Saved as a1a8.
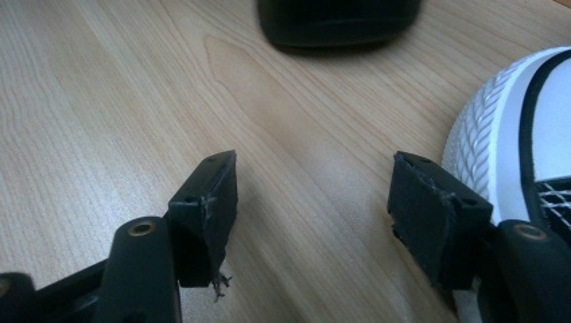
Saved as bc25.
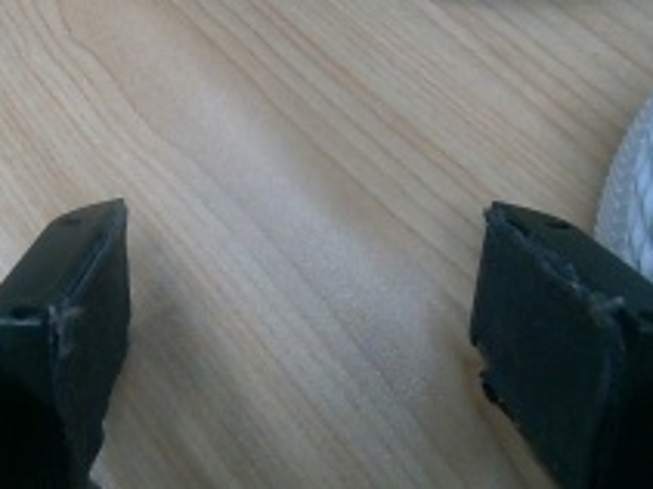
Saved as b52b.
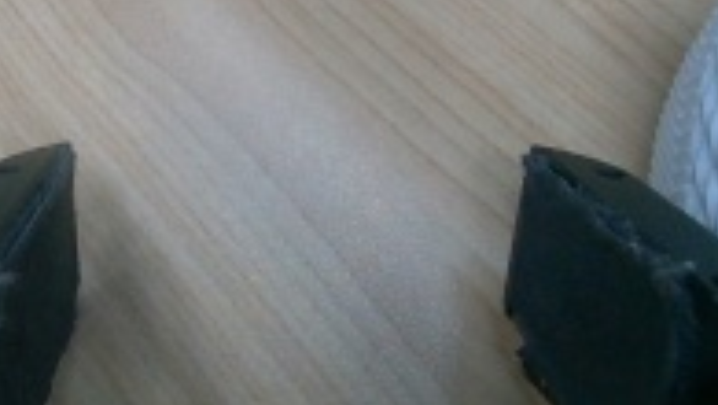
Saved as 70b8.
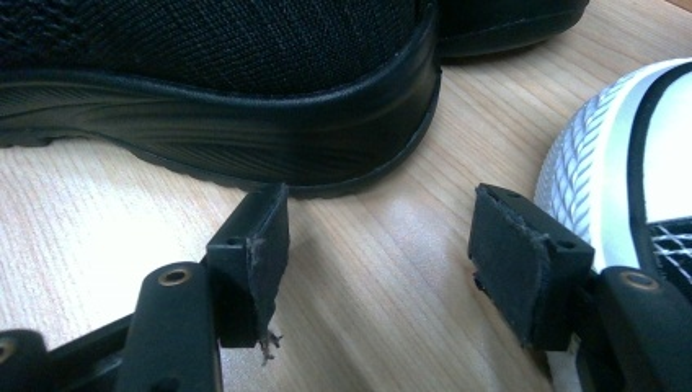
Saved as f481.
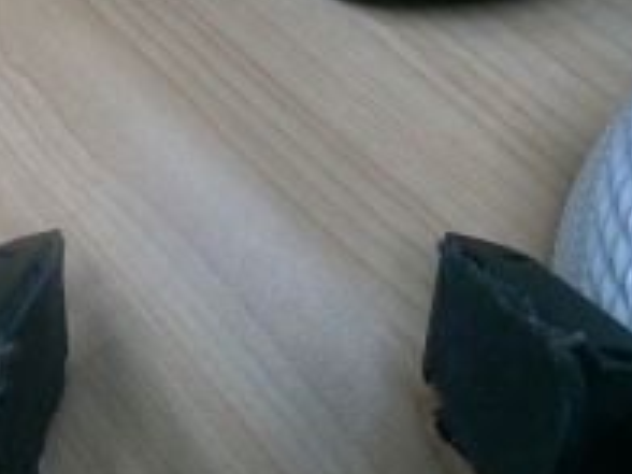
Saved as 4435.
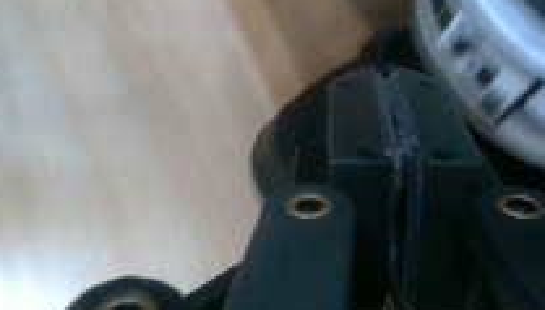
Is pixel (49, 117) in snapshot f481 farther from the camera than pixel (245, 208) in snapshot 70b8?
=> Yes.
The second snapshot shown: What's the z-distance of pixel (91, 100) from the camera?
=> 12.7 cm.
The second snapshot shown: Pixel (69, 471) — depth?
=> 6.7 cm.
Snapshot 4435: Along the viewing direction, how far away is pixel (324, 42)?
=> 34.6 cm.
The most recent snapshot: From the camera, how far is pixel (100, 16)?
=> 34.3 cm.
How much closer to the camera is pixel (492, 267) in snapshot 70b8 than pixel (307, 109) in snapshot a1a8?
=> 5.3 cm.
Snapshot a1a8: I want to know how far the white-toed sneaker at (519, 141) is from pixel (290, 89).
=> 9.0 cm.
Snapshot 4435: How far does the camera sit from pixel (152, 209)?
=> 30.0 cm.
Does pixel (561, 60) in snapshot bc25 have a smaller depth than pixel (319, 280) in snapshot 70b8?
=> No.
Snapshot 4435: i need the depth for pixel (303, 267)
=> 6.6 cm.
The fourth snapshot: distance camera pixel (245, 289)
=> 6.1 cm.
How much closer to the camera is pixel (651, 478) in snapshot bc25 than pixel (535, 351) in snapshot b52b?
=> 2.8 cm.
